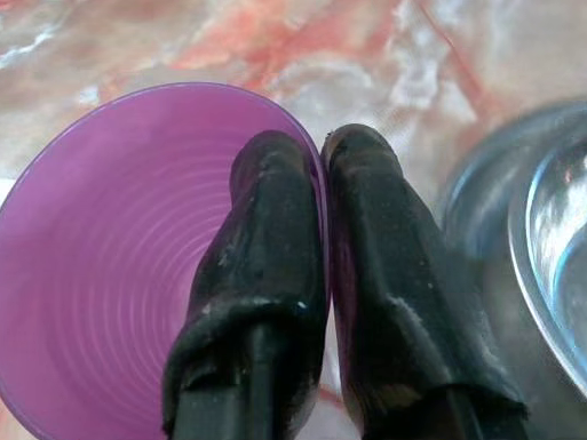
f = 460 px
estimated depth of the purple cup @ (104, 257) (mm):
126
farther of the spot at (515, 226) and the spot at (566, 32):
spot at (566, 32)
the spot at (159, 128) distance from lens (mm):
118
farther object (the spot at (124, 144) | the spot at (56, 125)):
spot at (56, 125)
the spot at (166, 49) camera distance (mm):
318
